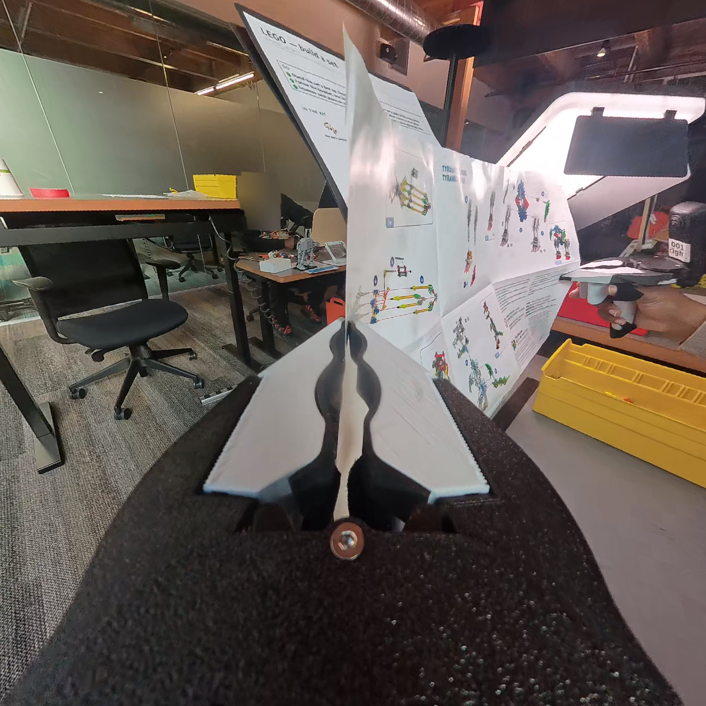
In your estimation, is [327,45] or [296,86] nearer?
[296,86]

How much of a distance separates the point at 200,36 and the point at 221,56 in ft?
0.671

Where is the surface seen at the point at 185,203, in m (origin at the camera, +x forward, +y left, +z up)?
(1.190, 0.671, 0.599)

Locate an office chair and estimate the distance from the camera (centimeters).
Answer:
(122, 328), 148.4 centimeters

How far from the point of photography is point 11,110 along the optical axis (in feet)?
6.965

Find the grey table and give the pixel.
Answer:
[611, 535]

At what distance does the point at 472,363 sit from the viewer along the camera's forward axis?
0.899 feet

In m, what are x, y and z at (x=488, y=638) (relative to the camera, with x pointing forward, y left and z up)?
(0.042, -0.019, -0.040)

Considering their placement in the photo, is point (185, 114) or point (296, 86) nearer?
point (296, 86)

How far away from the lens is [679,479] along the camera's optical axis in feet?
1.594

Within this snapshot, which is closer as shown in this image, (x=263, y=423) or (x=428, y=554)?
(x=428, y=554)

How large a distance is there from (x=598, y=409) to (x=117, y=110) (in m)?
3.803

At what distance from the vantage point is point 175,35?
2590 millimetres

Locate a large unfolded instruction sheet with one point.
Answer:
[477,236]

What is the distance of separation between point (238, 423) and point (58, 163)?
11.827 ft

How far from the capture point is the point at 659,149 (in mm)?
397

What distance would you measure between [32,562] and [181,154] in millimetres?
3351

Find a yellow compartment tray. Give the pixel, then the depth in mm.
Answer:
(626,405), 499 mm

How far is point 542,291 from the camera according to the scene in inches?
16.20

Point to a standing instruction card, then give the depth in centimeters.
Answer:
[305, 88], 27.4 centimeters

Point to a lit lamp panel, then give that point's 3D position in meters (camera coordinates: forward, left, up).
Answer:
(552, 138), at (0.415, -0.280, 0.300)

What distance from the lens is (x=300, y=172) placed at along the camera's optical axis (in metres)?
3.865

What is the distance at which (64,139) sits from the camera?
7.697ft
